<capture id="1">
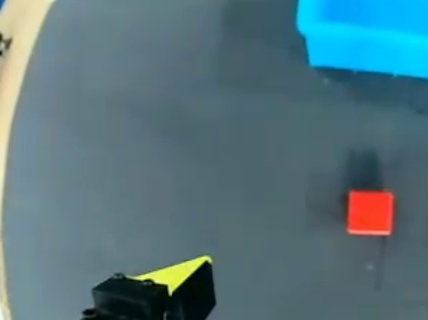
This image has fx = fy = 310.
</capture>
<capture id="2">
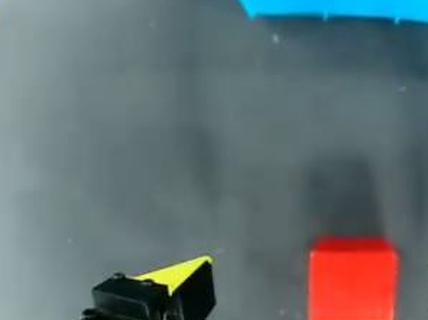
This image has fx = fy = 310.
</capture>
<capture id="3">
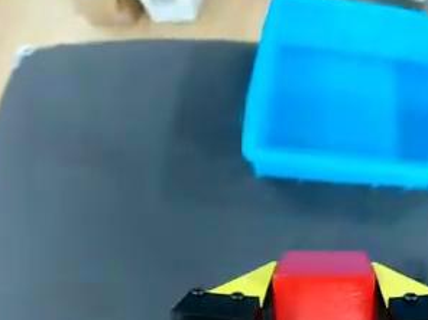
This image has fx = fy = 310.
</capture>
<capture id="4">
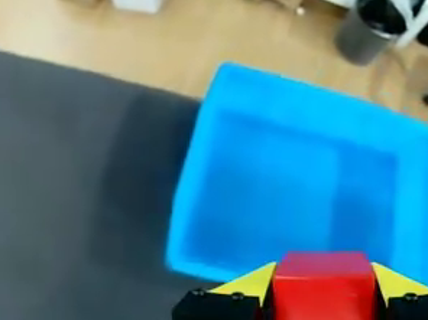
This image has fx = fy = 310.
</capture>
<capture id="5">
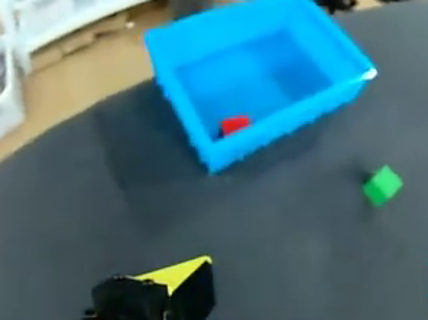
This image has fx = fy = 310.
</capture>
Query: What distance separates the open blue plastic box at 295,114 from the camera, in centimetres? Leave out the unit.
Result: 29.4
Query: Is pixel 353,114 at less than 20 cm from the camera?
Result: No.
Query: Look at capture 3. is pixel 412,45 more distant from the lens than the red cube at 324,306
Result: Yes.
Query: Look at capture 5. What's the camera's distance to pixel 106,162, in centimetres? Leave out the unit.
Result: 33.4
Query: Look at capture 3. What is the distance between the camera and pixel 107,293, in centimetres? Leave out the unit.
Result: 26.9
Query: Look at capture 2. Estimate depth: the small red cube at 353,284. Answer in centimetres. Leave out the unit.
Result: 8.8
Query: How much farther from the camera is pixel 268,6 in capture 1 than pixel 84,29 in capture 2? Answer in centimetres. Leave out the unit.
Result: 7.8
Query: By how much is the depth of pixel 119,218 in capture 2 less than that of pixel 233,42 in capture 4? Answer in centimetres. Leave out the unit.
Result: 107.4
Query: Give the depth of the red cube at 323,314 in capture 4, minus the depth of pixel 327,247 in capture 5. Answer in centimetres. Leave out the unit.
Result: -20.0
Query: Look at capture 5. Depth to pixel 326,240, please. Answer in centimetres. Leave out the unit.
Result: 30.2
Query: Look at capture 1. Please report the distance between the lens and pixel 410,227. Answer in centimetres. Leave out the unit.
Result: 19.7
